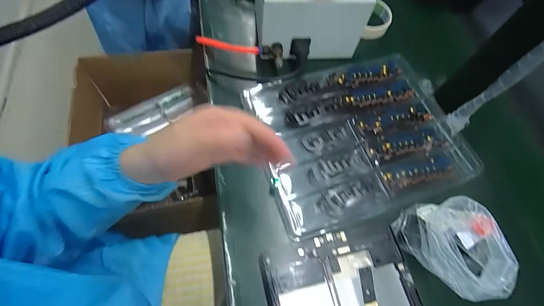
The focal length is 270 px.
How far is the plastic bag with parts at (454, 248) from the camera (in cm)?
29.8
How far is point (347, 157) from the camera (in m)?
0.367
